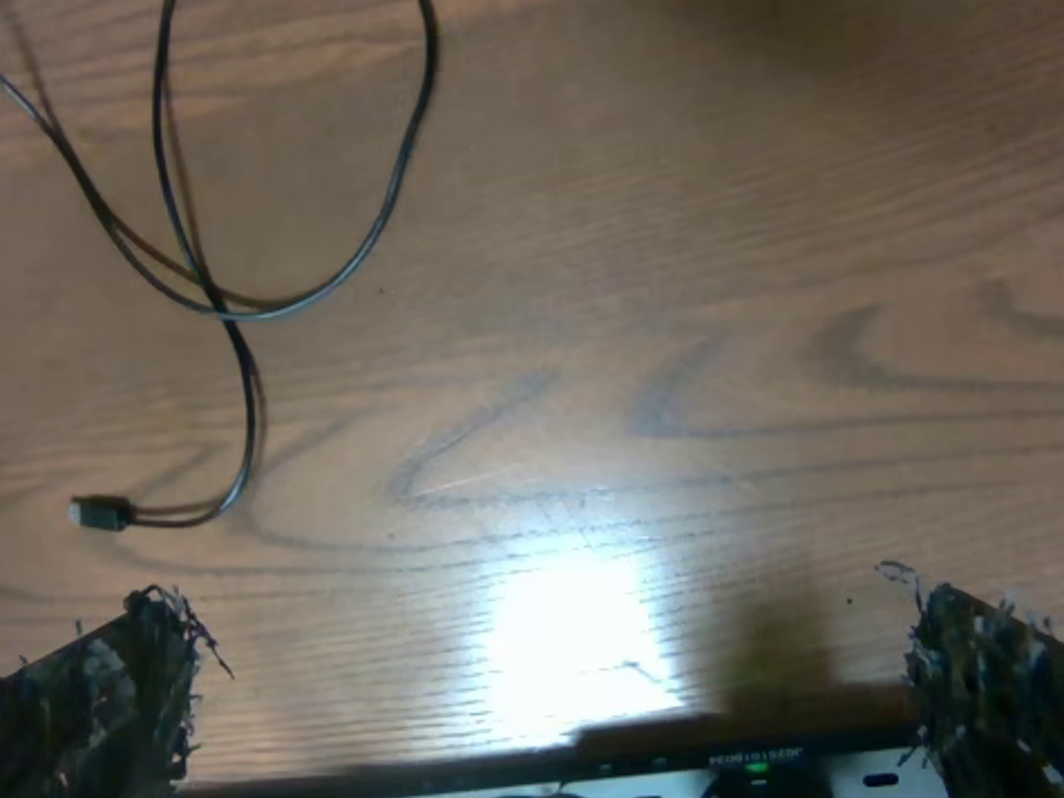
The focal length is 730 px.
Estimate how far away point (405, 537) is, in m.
0.397
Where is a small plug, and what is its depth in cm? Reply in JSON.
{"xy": [101, 513], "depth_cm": 42.1}
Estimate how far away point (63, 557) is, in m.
0.436
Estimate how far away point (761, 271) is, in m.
0.352
